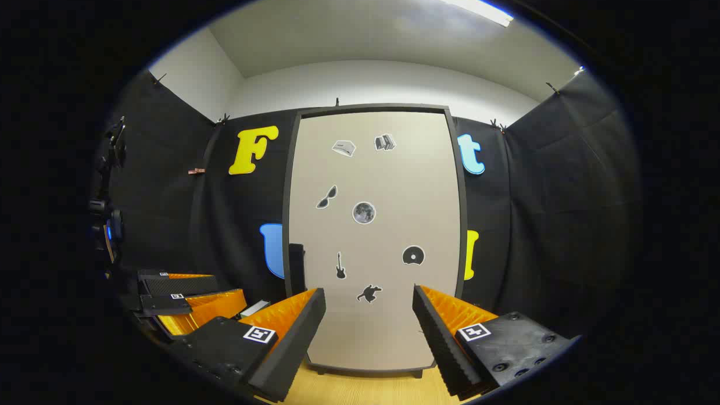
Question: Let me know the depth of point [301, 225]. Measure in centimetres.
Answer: 37.6 centimetres

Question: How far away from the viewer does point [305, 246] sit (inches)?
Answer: 14.5 inches

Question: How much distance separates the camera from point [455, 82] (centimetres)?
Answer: 103.8 centimetres

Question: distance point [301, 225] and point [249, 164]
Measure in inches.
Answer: 28.0 inches

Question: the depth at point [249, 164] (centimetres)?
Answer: 84.0 centimetres

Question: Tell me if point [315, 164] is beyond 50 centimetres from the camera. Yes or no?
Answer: no

